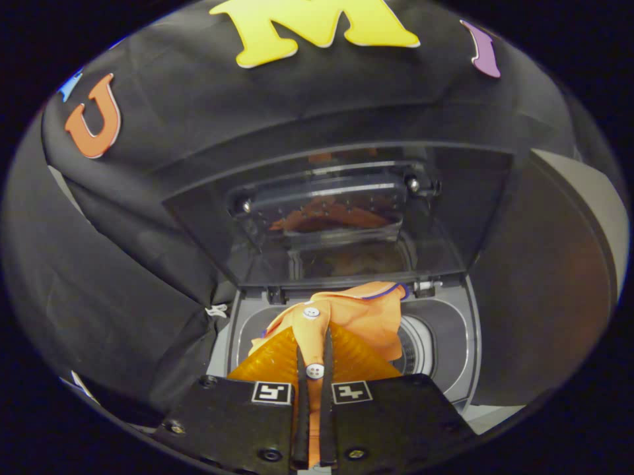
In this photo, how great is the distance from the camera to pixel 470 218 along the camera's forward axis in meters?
0.175

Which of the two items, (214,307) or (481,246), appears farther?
(214,307)

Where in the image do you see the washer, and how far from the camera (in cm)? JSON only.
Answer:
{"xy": [450, 344], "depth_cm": 20.2}

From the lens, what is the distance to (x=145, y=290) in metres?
0.662

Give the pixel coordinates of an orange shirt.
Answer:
(361, 317)

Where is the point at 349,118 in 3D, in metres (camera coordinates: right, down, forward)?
(0.070, -0.295, 0.386)

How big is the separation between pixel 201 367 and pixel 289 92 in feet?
5.278

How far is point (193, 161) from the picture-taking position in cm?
44.0

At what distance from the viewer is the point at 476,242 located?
0.195 m

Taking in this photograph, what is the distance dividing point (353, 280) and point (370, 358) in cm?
17.8

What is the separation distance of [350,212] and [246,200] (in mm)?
95

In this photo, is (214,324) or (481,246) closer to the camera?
(481,246)

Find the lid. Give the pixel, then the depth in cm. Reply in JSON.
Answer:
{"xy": [345, 212], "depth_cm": 18.5}

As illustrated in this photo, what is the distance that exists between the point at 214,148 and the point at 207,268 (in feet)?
2.471

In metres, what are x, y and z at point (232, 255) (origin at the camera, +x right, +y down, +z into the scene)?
(-0.108, 0.026, 0.256)

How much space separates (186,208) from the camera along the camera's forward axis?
19.8cm

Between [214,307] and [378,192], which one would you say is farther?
[214,307]

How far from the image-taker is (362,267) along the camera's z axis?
248 millimetres

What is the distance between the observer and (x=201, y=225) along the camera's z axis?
217 mm

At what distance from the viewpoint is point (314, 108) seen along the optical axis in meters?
0.362
